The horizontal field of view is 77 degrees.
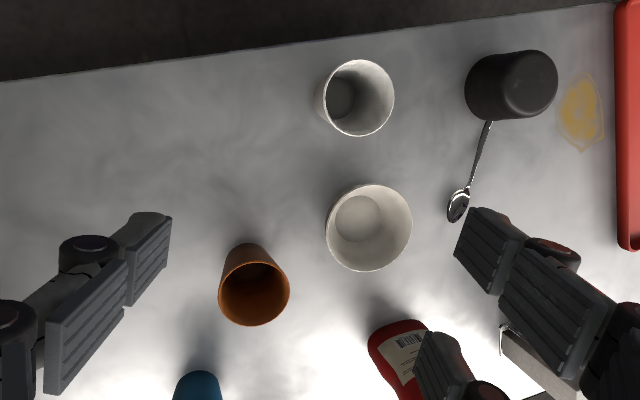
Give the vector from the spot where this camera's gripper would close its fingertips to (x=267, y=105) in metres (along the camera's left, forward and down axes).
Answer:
(0.050, 0.271, -0.126)

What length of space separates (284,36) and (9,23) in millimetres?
737

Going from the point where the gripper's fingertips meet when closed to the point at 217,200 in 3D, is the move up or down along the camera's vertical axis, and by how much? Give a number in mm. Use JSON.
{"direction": "up", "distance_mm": 29}

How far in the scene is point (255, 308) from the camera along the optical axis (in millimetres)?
410

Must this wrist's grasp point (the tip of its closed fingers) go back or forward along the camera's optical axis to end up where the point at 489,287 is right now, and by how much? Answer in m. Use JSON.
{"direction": "back", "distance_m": 0.019}

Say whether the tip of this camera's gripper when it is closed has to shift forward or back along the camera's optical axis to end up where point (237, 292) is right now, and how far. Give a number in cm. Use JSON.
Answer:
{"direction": "forward", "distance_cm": 28.4}

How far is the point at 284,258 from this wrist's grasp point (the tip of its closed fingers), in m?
0.320

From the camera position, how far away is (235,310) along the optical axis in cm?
39.6

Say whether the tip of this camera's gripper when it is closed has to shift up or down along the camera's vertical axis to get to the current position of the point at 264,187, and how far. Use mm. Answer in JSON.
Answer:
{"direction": "up", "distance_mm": 42}

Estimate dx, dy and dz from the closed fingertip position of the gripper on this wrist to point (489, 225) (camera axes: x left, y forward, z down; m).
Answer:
(-0.060, -0.011, -0.021)

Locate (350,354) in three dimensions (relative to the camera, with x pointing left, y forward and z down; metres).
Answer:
(-0.039, 0.515, 0.197)

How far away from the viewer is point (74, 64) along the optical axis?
3.707 feet

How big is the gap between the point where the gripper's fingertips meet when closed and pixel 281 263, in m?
0.322

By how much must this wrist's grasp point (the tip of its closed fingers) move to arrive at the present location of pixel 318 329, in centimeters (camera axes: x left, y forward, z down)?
(-0.2, 35.0, 12.9)

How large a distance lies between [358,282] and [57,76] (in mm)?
376

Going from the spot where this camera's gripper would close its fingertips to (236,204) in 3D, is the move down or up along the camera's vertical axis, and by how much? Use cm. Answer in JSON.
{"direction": "up", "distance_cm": 2.4}

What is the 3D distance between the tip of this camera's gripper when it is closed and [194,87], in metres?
0.308

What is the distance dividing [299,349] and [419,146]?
283 mm

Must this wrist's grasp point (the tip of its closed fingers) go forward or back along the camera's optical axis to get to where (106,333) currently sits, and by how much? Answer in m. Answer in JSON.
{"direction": "back", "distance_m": 0.038}

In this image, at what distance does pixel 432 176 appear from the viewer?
484mm
